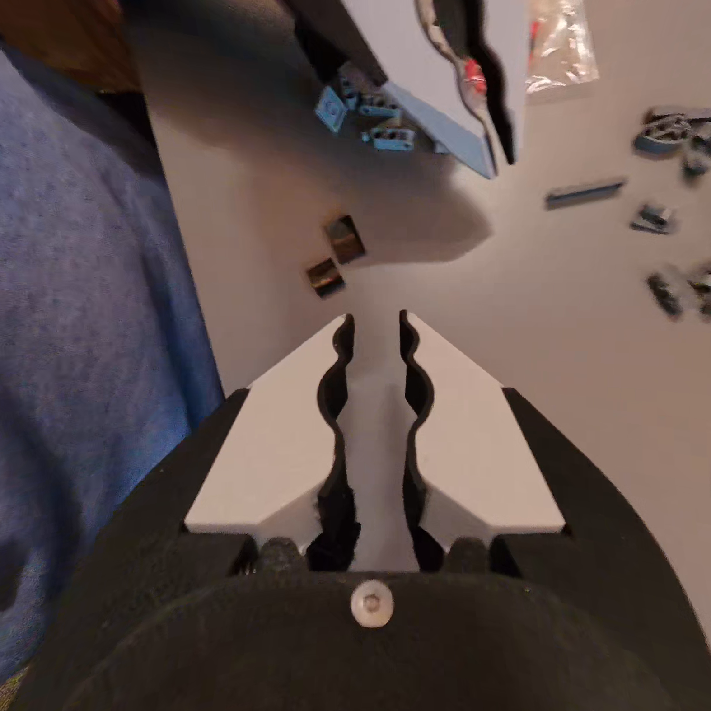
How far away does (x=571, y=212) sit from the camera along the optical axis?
191 mm

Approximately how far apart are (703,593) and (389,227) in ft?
0.79

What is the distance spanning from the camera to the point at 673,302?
0.575 feet

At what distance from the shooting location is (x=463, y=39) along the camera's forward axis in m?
0.16

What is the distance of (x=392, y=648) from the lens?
0.05 meters

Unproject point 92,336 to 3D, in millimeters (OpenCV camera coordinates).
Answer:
(-116, -9, 170)

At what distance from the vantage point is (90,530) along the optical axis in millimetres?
183

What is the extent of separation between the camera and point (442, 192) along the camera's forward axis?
0.661 feet

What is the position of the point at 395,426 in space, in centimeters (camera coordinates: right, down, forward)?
(2.2, 3.7, 19.4)

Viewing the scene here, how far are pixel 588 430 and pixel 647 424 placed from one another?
3.0cm

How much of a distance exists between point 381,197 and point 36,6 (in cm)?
63.0

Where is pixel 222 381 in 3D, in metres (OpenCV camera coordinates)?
(-0.073, 0.014, 0.208)

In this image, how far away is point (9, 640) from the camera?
0.563 ft

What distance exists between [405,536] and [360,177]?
19.9cm

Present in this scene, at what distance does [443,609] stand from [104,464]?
185 millimetres

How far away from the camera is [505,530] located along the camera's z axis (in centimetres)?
6.2

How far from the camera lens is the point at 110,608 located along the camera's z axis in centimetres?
5.5

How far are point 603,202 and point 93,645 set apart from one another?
0.826ft
